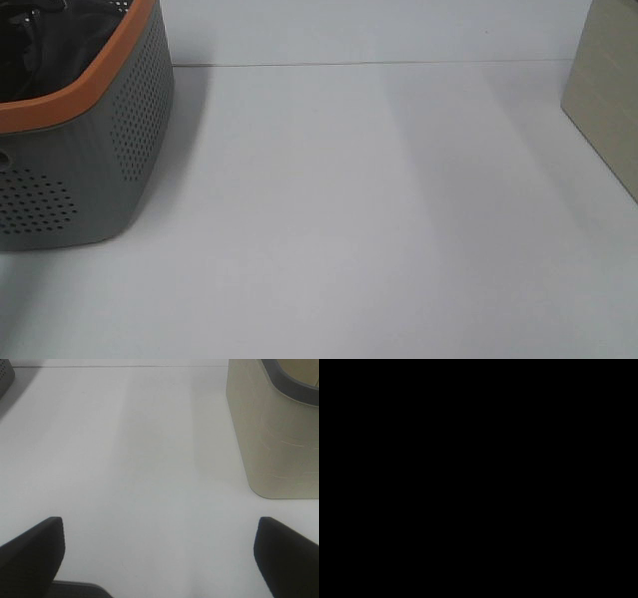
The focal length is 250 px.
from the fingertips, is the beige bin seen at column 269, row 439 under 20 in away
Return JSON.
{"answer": true}
